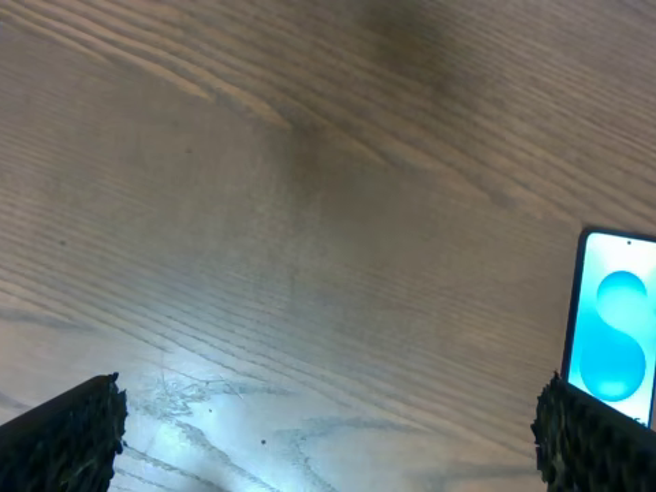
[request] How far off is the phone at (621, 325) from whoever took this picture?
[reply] roughly 0.340 meters
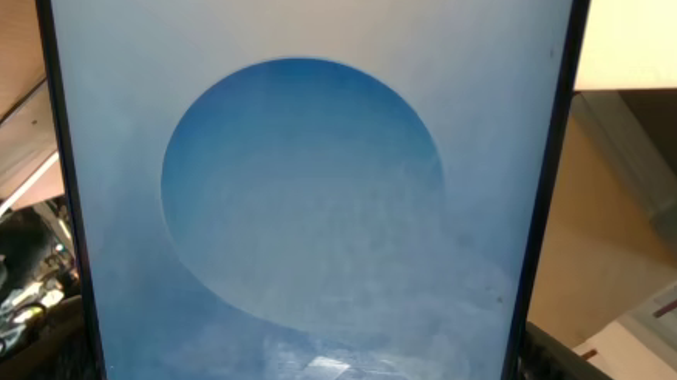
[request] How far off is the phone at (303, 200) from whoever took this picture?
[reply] roughly 0.074 meters
